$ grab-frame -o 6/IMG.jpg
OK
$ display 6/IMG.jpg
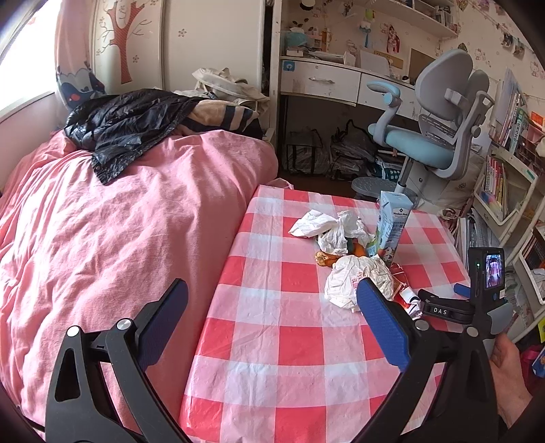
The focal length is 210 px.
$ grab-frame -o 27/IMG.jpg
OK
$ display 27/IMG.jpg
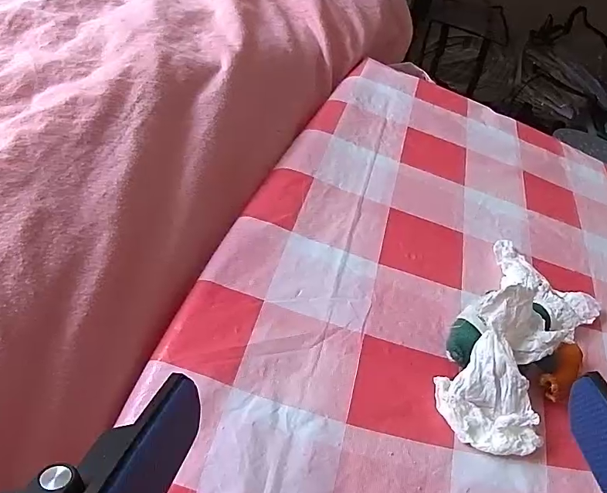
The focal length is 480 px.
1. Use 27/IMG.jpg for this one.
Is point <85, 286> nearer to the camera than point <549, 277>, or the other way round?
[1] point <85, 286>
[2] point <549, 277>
[1] point <85, 286>
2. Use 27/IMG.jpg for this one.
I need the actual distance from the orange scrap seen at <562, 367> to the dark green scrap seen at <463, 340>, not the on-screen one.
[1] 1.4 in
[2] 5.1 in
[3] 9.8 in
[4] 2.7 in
[4] 2.7 in
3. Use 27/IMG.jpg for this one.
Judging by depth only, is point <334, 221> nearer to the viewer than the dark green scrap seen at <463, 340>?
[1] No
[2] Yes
[1] No
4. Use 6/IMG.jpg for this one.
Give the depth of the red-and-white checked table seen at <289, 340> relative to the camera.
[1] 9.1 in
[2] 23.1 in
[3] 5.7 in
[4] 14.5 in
[1] 9.1 in
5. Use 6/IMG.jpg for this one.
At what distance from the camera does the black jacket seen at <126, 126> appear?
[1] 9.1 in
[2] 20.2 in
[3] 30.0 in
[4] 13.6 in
[2] 20.2 in
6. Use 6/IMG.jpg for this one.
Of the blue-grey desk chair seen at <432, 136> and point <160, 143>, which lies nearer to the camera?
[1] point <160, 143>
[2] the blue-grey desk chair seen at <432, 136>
[1] point <160, 143>
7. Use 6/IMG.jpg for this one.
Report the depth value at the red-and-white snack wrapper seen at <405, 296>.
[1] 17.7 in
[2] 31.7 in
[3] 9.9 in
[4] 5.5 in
[3] 9.9 in
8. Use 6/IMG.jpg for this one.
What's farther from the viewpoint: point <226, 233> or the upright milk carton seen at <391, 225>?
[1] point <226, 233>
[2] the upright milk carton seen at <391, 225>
[1] point <226, 233>
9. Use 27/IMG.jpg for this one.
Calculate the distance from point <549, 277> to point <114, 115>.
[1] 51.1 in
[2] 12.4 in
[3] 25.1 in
[2] 12.4 in
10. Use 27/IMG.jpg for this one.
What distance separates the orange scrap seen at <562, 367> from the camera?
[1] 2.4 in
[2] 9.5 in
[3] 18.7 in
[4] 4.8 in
[2] 9.5 in
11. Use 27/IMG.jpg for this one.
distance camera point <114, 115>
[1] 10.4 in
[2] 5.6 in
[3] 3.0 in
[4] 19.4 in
[1] 10.4 in
